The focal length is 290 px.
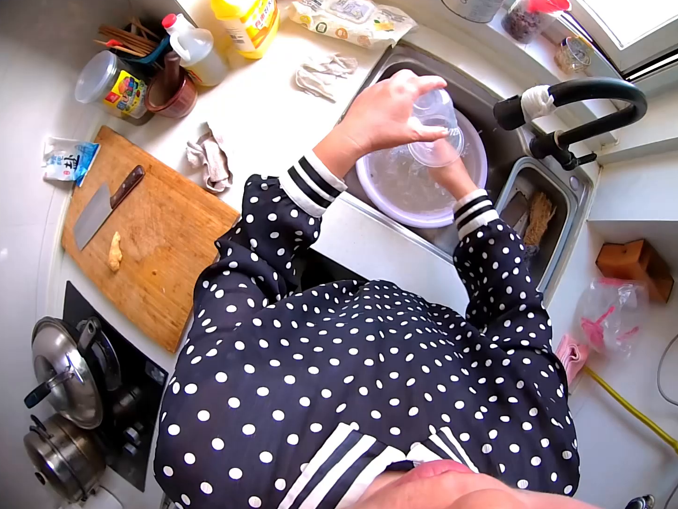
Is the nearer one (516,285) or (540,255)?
(516,285)

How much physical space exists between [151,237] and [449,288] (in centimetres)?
62.4

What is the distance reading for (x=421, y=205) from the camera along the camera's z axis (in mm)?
678

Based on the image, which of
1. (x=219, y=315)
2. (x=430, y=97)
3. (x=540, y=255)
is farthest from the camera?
(x=540, y=255)

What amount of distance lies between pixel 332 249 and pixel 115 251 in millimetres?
482

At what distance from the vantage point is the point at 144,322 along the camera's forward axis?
0.514m

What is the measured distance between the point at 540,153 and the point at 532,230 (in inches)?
8.01

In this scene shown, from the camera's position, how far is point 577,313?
533mm

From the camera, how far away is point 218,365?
0.192 meters

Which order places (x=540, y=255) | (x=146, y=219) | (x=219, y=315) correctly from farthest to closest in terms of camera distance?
(x=540, y=255) > (x=146, y=219) > (x=219, y=315)

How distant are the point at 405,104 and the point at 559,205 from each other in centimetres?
61.2

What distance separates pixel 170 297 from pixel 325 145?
0.459 m

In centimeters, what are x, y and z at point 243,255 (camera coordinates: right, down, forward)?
(-9.9, 0.1, 28.5)

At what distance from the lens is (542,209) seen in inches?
23.66

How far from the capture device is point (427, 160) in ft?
1.345

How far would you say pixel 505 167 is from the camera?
66.0cm

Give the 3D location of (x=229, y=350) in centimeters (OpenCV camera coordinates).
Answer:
(-8.7, 7.6, 20.6)

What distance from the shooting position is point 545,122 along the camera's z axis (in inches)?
20.04

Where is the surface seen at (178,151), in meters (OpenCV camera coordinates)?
(-0.336, -0.218, 0.505)

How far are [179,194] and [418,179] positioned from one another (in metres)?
0.538

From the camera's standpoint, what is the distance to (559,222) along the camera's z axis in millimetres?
590
